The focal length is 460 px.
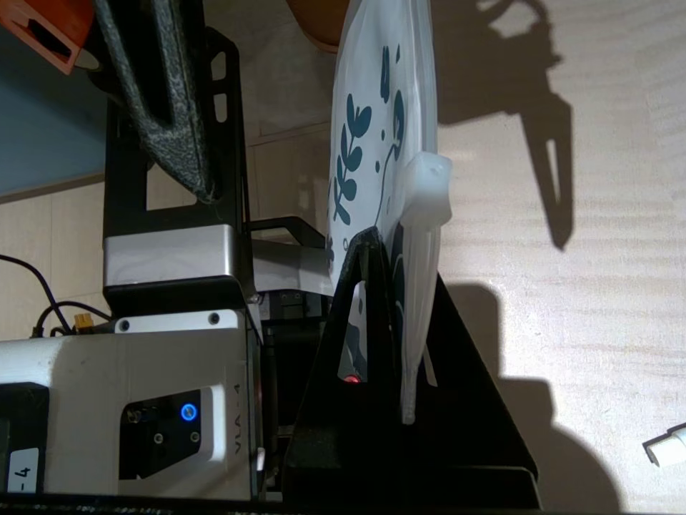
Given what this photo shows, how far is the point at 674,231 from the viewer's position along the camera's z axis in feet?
0.711

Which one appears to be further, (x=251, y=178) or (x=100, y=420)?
(x=251, y=178)

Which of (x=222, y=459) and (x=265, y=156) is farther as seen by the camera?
(x=265, y=156)

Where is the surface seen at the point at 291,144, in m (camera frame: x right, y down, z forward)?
(-0.121, -0.276, 1.129)

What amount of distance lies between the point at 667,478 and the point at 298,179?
0.982m

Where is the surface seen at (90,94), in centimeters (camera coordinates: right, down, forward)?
(-51.8, -33.5, 94.9)

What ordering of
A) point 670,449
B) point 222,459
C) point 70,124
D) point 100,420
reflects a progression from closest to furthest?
point 670,449 < point 100,420 < point 222,459 < point 70,124

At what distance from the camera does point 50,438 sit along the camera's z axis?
20.9 centimetres

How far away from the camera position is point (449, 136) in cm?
25.1

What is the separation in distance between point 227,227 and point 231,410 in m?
0.172

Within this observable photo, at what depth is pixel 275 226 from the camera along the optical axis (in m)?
0.851

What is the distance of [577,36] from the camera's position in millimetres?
243

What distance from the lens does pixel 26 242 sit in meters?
1.271

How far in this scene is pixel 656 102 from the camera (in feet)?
0.750

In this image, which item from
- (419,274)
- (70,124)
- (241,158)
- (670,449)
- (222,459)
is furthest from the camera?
(70,124)

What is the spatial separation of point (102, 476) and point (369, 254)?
0.217 m

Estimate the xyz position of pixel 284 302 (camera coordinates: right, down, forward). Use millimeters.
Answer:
(-101, 79, 821)

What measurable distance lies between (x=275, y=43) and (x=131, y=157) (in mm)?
834

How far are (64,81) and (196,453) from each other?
798 mm

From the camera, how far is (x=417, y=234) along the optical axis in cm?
7.2

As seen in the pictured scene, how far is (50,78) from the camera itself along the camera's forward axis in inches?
33.94

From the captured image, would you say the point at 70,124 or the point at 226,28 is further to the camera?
the point at 226,28

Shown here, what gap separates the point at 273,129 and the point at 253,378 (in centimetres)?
82.7
